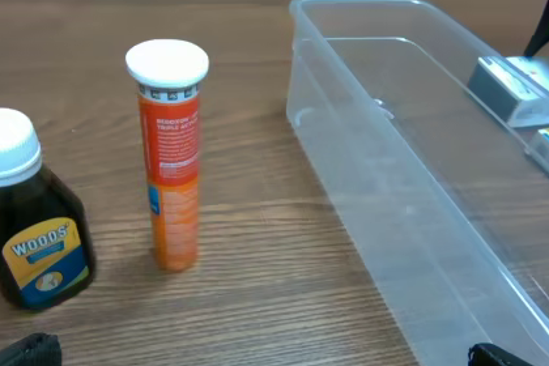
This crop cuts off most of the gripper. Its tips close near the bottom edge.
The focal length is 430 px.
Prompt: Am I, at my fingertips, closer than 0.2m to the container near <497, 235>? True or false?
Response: false

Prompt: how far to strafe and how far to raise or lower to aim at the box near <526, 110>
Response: right 0.186m, up 0.004m

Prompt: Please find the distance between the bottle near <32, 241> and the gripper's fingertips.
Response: about 0.150m

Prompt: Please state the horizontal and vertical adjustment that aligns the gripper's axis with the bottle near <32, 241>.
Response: left 0.108m, down 0.029m

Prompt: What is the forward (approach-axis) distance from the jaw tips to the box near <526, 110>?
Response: about 0.226m

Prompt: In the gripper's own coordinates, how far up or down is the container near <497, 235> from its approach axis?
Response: down 0.085m

